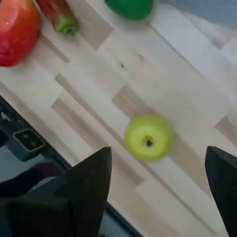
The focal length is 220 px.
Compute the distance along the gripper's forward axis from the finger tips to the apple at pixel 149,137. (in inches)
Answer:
6.9
